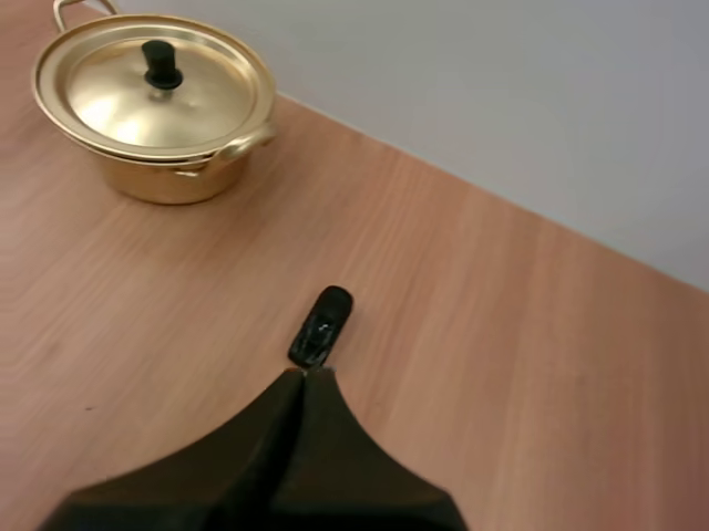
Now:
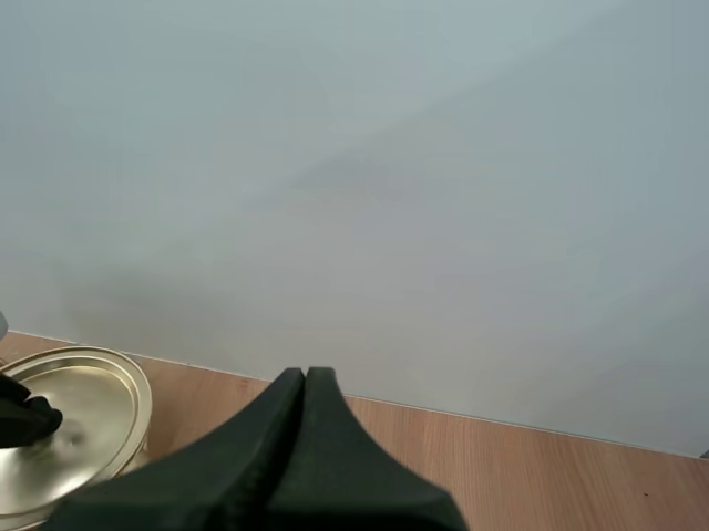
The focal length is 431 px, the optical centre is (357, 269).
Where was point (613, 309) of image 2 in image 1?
out of view
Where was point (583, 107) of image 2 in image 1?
out of view
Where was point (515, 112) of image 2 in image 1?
out of view
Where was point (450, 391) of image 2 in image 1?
[589, 192]
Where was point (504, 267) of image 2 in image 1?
out of view
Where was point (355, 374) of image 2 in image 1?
[488, 145]
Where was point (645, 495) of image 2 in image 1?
out of view
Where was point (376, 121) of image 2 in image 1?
out of view
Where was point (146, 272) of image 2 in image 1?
out of view
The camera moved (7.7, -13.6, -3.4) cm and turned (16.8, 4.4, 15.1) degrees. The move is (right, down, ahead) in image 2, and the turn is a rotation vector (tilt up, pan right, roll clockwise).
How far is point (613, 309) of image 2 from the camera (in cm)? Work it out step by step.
Match in image 1: out of view, so can't triangulate
Estimated depth: about 37.0 cm
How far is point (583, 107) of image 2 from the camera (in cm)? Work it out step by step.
Match in image 1: out of view, so can't triangulate
Estimated depth: about 27.4 cm
